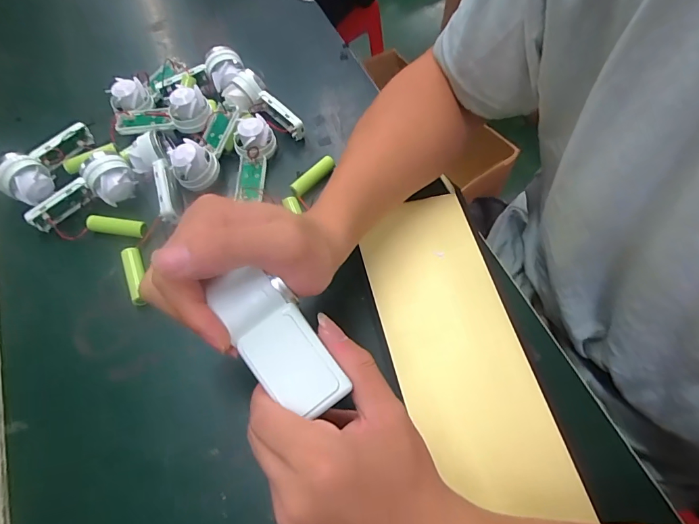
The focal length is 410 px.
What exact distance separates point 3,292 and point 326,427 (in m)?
0.33

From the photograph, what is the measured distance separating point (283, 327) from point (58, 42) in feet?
1.70

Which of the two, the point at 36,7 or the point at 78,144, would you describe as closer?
the point at 78,144

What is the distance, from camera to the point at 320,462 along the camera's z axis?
184 millimetres

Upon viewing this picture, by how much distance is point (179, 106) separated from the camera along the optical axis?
38.0 centimetres

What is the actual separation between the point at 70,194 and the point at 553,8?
0.39 metres

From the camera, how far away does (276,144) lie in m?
0.41

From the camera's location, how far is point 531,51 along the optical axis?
259mm

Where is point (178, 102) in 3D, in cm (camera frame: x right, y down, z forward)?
(-15.8, -14.7, 37.9)

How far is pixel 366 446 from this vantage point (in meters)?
0.20

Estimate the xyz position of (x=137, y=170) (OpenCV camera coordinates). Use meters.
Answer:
(-0.195, -0.084, 0.378)

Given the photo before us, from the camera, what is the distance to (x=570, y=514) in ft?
0.87

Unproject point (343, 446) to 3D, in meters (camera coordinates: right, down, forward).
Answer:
(-0.003, 0.087, 0.192)

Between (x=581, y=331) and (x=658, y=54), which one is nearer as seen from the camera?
(x=658, y=54)

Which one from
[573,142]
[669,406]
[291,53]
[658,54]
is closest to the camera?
[658,54]

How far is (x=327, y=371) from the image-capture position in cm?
21.9

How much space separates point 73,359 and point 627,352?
426 mm

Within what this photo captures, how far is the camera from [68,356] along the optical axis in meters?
0.32

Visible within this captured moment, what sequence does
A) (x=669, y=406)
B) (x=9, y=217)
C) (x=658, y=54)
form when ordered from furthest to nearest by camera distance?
1. (x=9, y=217)
2. (x=669, y=406)
3. (x=658, y=54)

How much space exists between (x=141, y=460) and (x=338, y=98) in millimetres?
381

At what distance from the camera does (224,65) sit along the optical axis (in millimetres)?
424

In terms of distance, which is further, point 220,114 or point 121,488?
point 220,114

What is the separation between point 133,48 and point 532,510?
62.0cm
